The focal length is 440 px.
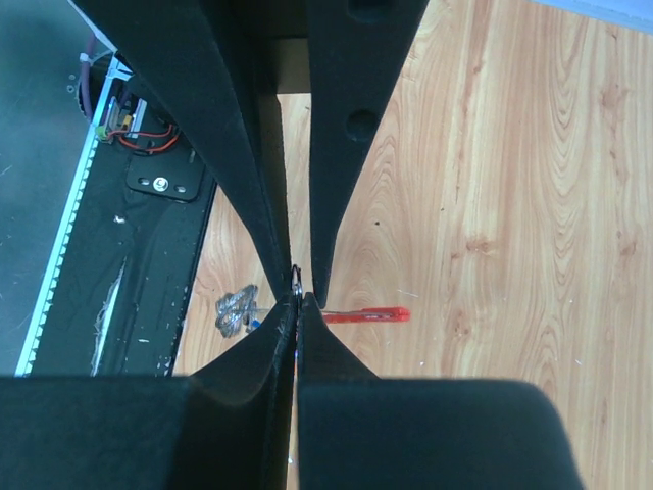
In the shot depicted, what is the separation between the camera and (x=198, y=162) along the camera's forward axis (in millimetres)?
433

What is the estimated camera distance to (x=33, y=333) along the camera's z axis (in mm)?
387

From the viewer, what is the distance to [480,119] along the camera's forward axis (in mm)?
502

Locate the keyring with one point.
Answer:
(367, 313)

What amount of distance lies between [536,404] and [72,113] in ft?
1.628

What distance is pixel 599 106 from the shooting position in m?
0.531

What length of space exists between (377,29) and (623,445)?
549mm

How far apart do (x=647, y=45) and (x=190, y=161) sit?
582mm

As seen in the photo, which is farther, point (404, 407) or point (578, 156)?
point (578, 156)

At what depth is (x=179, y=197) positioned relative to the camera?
1.395 ft

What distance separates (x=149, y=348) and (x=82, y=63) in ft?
0.954

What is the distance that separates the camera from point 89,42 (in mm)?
438

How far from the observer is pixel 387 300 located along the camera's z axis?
448 mm

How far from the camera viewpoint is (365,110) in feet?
0.330

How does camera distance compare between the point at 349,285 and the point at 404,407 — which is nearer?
the point at 404,407

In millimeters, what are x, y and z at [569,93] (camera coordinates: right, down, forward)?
(291, -182, 528)

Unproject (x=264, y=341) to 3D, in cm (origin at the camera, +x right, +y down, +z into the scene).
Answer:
(-1.4, 2.1, 9.6)

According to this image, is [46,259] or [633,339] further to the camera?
[633,339]
